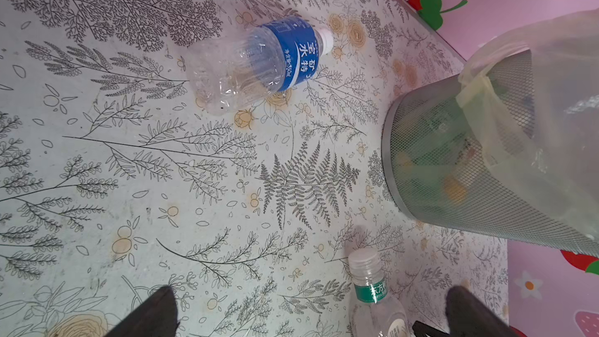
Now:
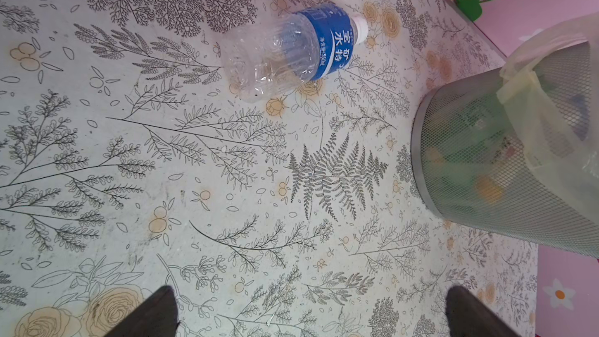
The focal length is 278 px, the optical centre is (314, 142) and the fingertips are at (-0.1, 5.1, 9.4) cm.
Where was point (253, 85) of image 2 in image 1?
[218, 98]
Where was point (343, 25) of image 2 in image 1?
[307, 37]
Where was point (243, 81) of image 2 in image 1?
[209, 94]
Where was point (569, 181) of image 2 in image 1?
[522, 177]
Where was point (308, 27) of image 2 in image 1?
[273, 40]
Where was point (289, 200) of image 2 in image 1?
[261, 211]
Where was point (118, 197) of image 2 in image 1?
[78, 219]
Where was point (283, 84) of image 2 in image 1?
[251, 96]
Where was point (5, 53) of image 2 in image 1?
out of view
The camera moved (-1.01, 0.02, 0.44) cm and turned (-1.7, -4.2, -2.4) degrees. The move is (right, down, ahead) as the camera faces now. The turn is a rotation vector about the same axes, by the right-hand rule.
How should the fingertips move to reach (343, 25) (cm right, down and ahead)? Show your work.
Same point in image 1: (307, 37)
Lens distortion: small
Without the rotation = (307, 37) rotated by (1.7, 4.2, 2.4) degrees = (332, 28)
Parallax in x = 332 − 343 = -11 px
Pixels from centre = 332 − 314 = 18 px
Depth = (focal length × move right − pixels from centre × move ahead) ÷ parallax = (278 × (-1.01) − 18 × 0.44) ÷ (-11) = (-280.78 − 7.92) ÷ (-11) = -288.7 ÷ (-11) = 26.2 cm
Right of the camera ≈ 2.7 cm
Down from the camera ≈ -10.4 cm
Offset = (right, down, depth) − fingertips = (2.7, -10.4, 26.2) − (-0.1, 5.1, 9.4) = (2.8, -15.5, 16.8) cm
Between the fingers? no
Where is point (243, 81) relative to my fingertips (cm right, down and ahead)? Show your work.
Same point in image 1: (209, 94)
Lens distortion: small
Without the rotation = (209, 94) rotated by (1.7, 4.2, 2.4) degrees = (233, 83)
Parallax in x = 233 − 243 = -10 px
Pixels from centre = 233 − 314 = -81 px
Depth = (focal length × move right − pixels from centre × move ahead) ÷ parallax = (278 × (-1.01) − (-81) × 0.44) ÷ (-10) = (-280.78 − (-35.64)) ÷ (-10) = -245.14 ÷ (-10) = 24.5 cm
Right of the camera ≈ -6.2 cm
Down from the camera ≈ -5.0 cm
Offset = (right, down, depth) − fingertips = (-6.2, -5.0, 24.5) − (-0.1, 5.1, 9.4) = (-6.1, -10.1, 15.1) cm
Between the fingers? no
